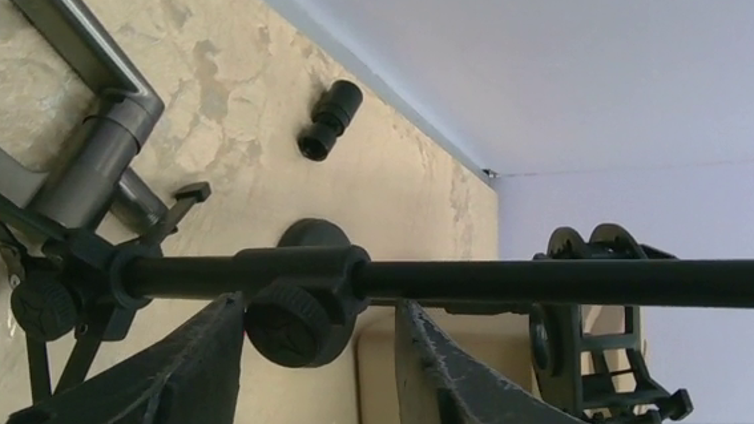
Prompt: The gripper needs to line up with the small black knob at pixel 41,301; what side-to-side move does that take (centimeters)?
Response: left: 9.3

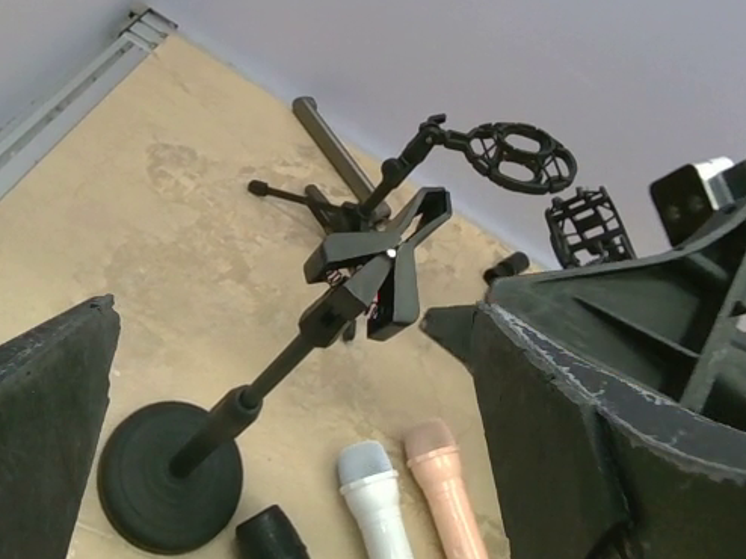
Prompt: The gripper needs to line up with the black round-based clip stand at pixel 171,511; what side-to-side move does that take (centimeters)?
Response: left: 10.6

